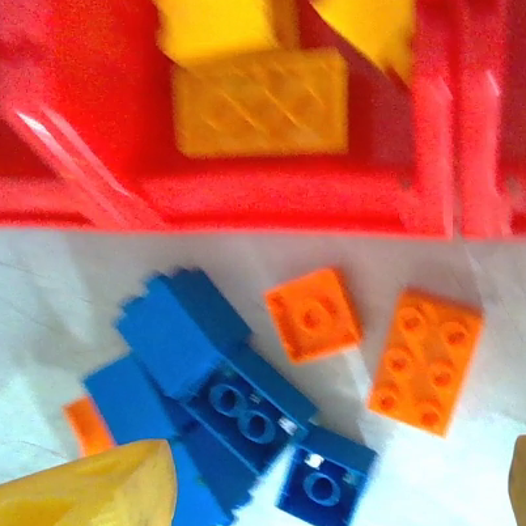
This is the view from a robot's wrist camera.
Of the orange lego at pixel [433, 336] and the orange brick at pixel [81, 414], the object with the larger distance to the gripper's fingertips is the orange brick.
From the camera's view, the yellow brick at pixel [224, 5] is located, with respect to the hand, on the left.
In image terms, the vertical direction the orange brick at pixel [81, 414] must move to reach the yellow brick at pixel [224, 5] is up.
